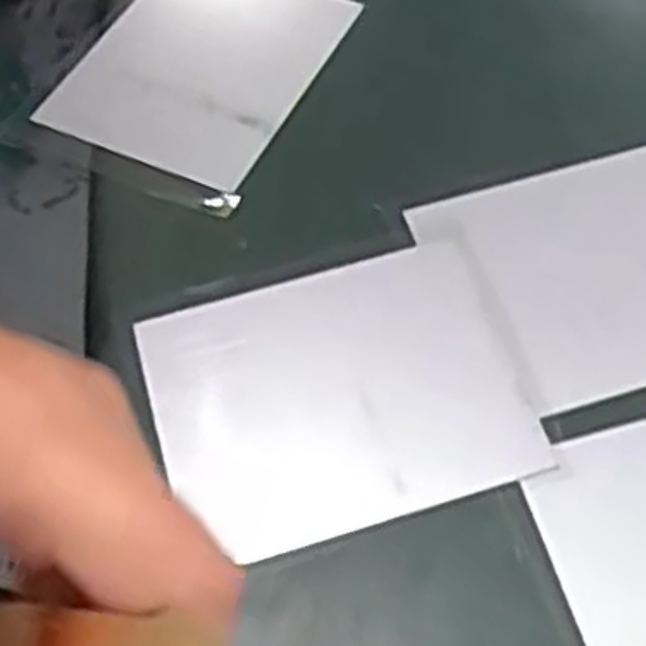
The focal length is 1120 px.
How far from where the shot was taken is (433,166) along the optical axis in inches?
14.08

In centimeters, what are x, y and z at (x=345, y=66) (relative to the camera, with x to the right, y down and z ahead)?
(0.8, -9.1, 39.0)

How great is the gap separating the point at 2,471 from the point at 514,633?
13.9 centimetres

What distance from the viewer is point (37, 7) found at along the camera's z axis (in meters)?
1.54

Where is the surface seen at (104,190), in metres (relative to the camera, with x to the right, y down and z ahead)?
(-0.070, -0.043, 0.357)

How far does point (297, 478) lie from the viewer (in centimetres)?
30.2

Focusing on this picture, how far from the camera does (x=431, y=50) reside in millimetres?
390

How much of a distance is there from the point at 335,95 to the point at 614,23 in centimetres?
10.2

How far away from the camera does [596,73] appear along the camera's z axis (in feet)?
1.22

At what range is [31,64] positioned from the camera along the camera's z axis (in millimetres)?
1430

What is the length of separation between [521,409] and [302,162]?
4.39 inches

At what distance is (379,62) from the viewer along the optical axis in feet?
1.28

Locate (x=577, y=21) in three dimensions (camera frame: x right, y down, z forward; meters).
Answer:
(0.090, -0.107, 0.386)

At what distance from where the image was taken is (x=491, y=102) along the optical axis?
1.218ft

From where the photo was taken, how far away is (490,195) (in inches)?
13.76

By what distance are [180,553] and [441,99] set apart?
0.747 feet

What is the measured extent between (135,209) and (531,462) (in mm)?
147

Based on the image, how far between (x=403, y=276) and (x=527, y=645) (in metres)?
0.11
